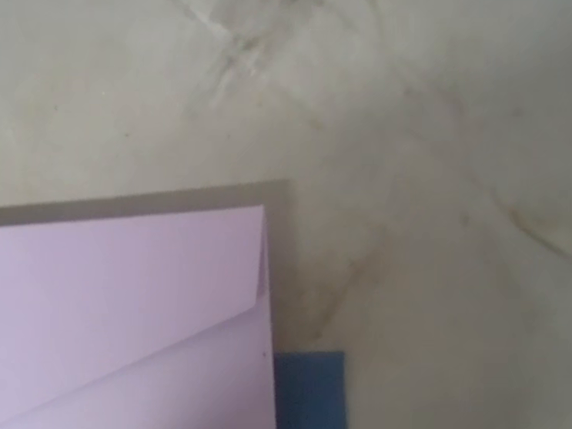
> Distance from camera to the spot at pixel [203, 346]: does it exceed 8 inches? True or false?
False.
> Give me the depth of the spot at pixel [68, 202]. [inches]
4.2 inches.
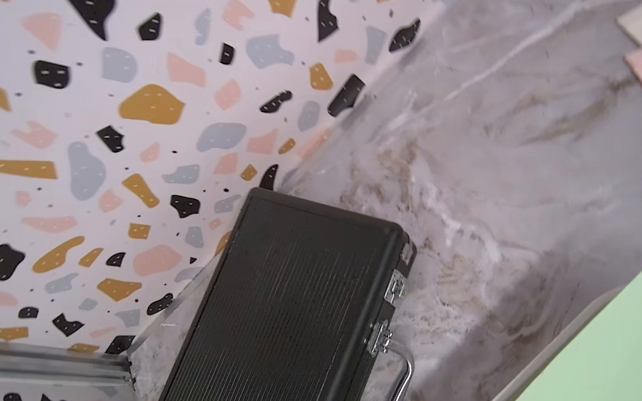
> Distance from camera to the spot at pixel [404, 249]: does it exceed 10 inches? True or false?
True.
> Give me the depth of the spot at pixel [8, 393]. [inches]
17.0 inches.
